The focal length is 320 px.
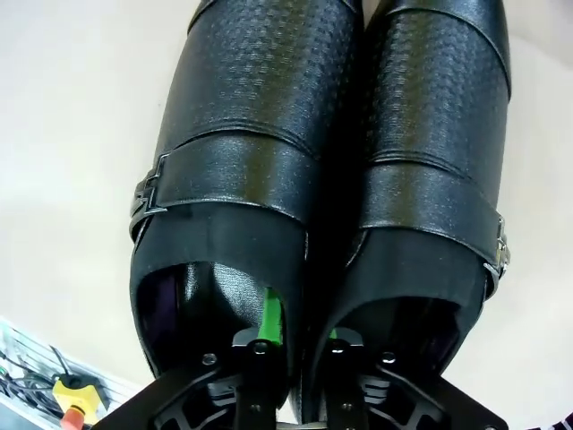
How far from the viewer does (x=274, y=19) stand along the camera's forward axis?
4.01 inches

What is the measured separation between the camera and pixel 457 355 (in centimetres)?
20.1

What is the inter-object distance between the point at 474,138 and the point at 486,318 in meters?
0.151

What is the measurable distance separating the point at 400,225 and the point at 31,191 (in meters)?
0.246

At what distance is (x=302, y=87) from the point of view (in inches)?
4.05

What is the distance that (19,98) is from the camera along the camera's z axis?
6.60 inches

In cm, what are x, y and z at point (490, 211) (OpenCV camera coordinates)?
(7.1, -0.3, 9.8)

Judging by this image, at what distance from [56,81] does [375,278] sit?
0.222m

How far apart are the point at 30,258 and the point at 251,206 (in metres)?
0.235

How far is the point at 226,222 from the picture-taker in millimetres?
91

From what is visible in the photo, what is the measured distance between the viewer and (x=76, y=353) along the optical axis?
0.234 metres

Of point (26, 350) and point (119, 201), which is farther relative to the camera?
point (26, 350)

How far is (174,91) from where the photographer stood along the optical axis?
0.116 metres

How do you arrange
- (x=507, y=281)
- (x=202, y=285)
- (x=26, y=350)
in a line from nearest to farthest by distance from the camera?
(x=202, y=285), (x=507, y=281), (x=26, y=350)

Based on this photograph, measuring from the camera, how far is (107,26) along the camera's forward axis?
151 mm

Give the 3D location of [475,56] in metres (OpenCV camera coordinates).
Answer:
(0.076, -0.066, 0.103)

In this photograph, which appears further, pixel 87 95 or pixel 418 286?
pixel 87 95

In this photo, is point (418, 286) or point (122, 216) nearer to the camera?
point (418, 286)

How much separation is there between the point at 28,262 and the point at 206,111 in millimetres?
230

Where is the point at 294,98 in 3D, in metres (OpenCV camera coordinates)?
(0.002, -0.040, 0.102)

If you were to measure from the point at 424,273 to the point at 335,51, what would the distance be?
8.4 cm

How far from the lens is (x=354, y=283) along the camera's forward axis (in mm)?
92

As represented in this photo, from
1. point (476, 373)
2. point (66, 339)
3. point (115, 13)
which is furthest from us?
point (66, 339)
